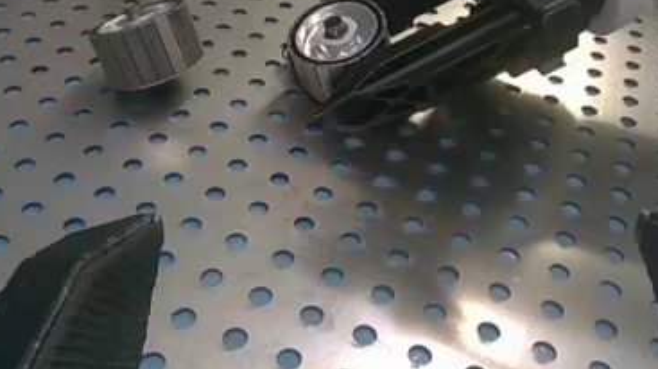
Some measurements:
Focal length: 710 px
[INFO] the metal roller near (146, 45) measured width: 3.4 centimeters
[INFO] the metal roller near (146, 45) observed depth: 23.3 centimeters
